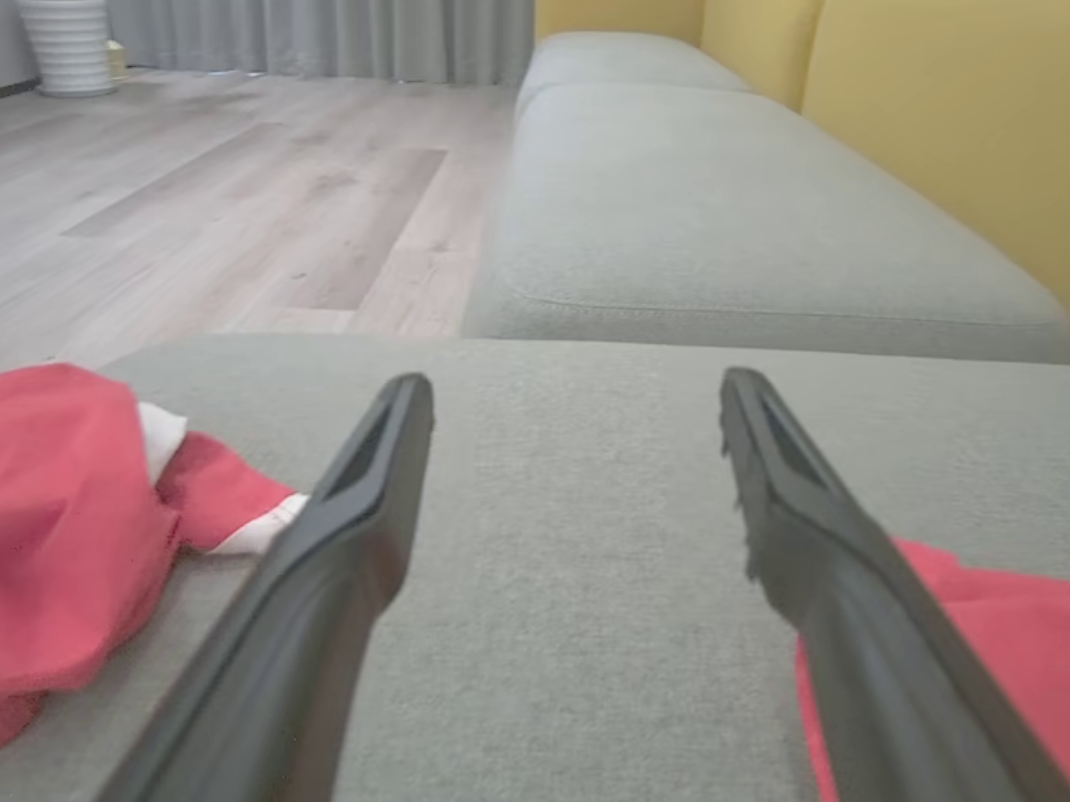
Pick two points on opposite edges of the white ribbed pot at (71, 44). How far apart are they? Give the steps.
Real size ≈ 27.4 cm
Edge pixels: (33, 48), (106, 41)
Apparent size = √((106 − 33)² + (48 − 41)²) = 73 px
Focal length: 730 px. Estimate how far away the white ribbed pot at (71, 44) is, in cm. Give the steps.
Depth = focal length × real size / apparent size = 730 × 27.4 / 73 = 274.0 cm
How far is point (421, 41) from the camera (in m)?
3.593
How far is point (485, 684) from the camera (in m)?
0.240
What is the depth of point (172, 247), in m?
1.556
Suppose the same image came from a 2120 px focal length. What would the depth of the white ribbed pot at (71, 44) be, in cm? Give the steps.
Depth = focal length × real size / apparent size = 2120 × 27.4 / 73 = 795.7 cm
